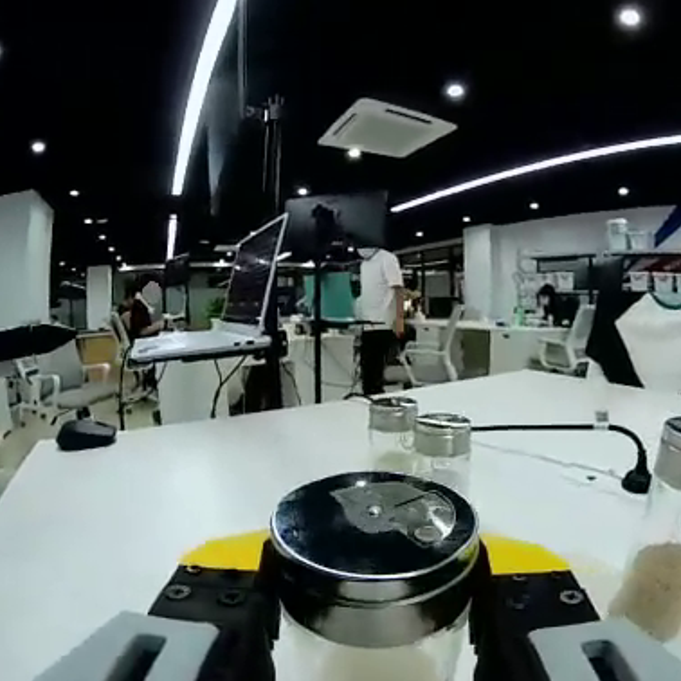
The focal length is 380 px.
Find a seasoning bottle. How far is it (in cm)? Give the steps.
Location: (440, 431)
Edges: (417, 454), (469, 454)
Apparent span = 469 - 417 = 52 px
Actual span ≈ 3.9 cm
Depth = focal length × actual span / apparent span = 380 × 3.9 / 52 = 28.5 cm
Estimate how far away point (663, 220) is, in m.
3.687
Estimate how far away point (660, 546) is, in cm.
13.3
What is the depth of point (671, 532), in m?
0.128
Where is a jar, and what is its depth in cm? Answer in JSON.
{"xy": [375, 548], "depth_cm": 7.9}
